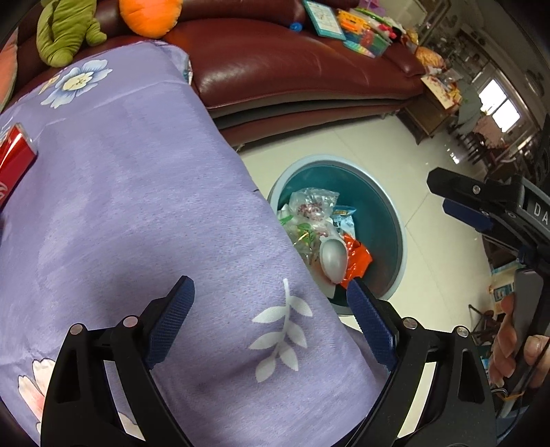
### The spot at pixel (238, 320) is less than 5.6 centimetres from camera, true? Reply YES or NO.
NO.

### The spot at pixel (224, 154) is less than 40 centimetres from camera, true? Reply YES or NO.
YES.

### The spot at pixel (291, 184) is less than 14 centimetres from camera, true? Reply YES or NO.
NO.

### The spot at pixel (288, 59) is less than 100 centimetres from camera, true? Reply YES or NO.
YES.

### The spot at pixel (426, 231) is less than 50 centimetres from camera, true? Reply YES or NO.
NO.

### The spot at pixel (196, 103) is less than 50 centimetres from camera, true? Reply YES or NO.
YES.

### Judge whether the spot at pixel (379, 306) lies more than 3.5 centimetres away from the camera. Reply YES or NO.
YES.

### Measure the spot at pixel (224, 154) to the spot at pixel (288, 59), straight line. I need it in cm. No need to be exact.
Just about 50 centimetres.

